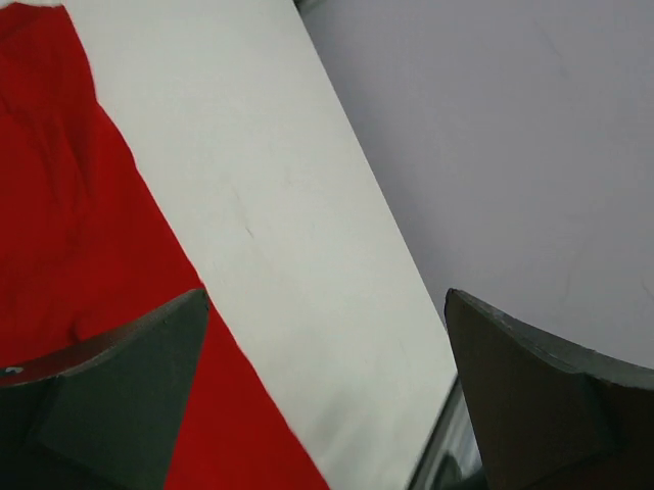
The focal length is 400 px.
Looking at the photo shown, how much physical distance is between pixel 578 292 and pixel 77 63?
718mm

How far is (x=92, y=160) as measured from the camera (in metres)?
0.329

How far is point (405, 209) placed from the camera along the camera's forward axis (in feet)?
2.415

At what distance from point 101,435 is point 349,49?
69.3 cm

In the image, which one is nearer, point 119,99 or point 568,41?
point 119,99

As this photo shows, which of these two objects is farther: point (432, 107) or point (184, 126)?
point (432, 107)

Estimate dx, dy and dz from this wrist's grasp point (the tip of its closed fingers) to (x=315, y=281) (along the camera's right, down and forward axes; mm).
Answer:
(-19, 19, 356)

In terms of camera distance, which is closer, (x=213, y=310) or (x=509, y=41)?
(x=213, y=310)

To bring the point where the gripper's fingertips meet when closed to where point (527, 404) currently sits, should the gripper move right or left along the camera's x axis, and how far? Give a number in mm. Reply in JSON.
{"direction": "right", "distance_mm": 45}

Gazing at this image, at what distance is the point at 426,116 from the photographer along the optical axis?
2.110 feet

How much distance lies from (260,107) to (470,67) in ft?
1.025

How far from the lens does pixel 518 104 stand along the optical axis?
56.7 cm

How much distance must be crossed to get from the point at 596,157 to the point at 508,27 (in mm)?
214

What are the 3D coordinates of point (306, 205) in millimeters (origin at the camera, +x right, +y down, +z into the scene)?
(-33, -61, 525)

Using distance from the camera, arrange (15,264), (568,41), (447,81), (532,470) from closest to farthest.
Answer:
1. (532,470)
2. (15,264)
3. (568,41)
4. (447,81)

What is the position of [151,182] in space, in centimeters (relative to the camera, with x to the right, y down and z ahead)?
(-16.9, -6.6, 37.5)

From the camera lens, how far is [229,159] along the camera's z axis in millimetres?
449

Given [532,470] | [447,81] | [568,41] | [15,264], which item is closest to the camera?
[532,470]

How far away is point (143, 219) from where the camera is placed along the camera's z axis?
1.143 ft

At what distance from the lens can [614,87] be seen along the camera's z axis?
50.1 centimetres

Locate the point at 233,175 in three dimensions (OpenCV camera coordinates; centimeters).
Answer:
(-11.0, -8.7, 44.9)

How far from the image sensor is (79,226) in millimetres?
309

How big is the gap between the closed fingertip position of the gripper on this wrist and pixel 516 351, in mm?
72

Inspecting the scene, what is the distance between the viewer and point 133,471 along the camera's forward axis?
9.3cm

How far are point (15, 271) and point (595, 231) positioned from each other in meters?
0.683

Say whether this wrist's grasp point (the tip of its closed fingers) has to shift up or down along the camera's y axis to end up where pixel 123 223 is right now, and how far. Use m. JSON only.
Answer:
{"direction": "up", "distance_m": 0.042}

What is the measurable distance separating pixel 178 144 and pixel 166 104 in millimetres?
43
